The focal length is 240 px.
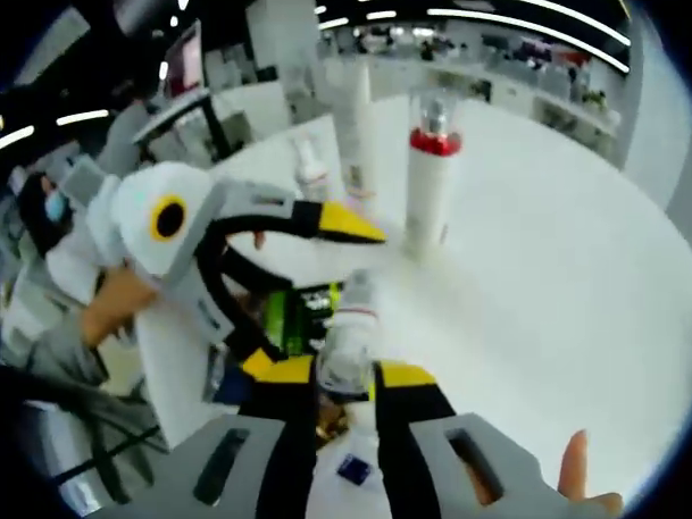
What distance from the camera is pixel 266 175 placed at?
0.42m

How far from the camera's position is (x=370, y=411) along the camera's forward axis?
0.529ft

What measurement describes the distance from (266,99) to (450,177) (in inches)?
81.75

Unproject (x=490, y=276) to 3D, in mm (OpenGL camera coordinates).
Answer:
(153, -19, -224)

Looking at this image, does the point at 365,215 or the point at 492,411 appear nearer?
the point at 492,411

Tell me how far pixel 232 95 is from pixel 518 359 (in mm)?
2296

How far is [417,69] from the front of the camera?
185.6 centimetres

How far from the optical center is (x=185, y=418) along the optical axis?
15.8cm

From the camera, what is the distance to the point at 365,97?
0.605 feet

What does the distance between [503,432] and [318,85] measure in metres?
3.73

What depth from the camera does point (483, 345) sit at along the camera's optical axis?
0.18 metres

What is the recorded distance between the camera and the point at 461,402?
0.15 m

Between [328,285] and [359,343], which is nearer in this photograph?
[359,343]

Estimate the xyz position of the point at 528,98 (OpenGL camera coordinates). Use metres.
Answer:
(1.522, 1.339, -1.225)

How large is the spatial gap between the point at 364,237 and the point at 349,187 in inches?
4.98

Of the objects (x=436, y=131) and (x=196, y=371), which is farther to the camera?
(x=196, y=371)

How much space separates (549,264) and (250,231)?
0.33 meters

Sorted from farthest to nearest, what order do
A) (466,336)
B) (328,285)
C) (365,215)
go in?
(365,215) > (328,285) > (466,336)

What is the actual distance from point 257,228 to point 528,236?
1.033ft

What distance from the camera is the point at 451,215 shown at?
0.29 metres

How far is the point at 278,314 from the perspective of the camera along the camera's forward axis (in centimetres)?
22.2

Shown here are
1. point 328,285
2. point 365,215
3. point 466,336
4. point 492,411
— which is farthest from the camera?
point 365,215

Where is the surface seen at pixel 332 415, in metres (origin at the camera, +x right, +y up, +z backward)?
(-0.011, -0.121, -0.160)
